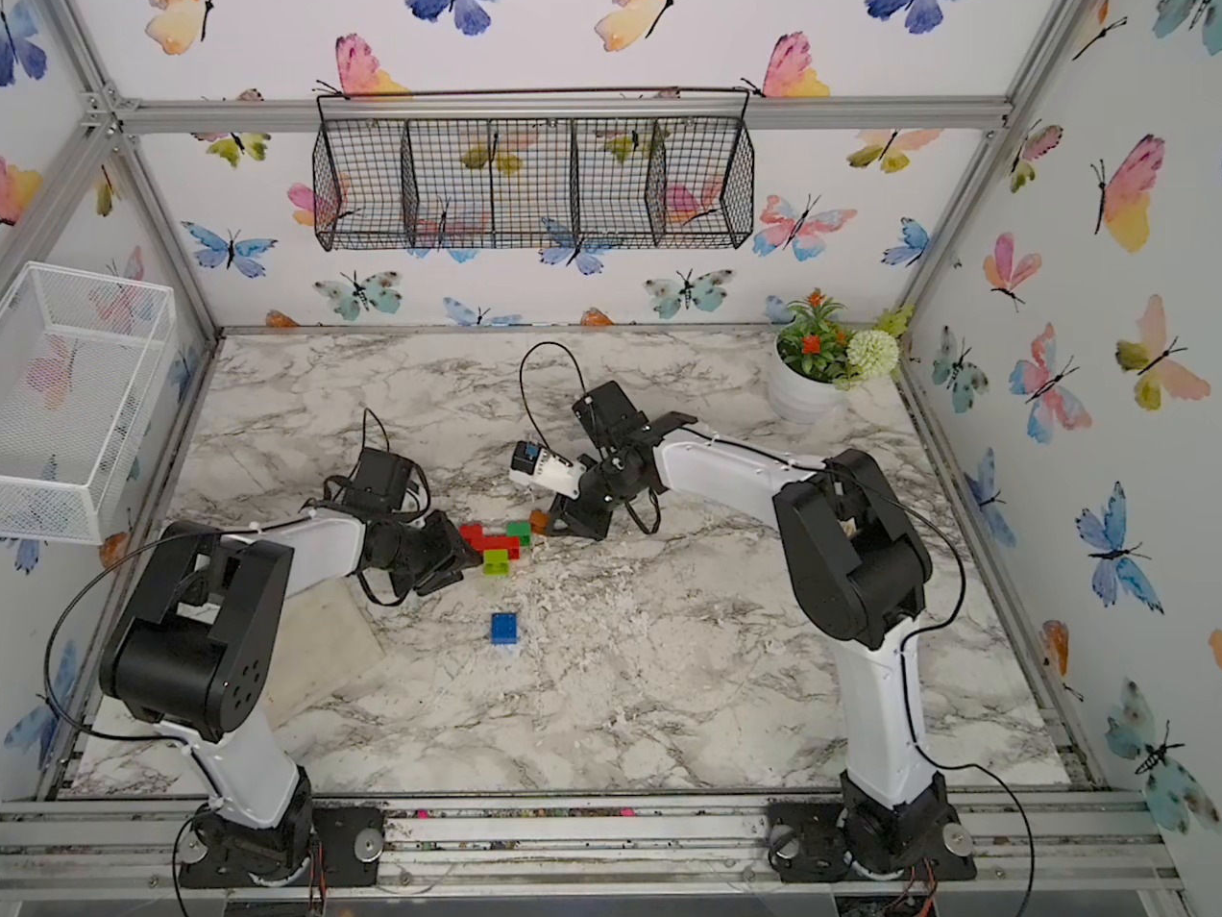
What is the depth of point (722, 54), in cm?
92.4
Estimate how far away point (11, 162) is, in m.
0.816
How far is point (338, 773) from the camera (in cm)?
80.6
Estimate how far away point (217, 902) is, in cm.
72.4
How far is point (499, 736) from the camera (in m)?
0.827
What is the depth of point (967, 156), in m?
1.019
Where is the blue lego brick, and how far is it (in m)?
(505, 626), 0.895 m
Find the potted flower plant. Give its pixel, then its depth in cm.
(815, 362), 100.7 cm
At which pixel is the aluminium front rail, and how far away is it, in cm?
(25, 849), 76.4 cm
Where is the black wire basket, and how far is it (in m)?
(439, 166), 0.992 m
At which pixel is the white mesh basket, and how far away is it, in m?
(53, 404), 0.885 m
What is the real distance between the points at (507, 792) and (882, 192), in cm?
95.3
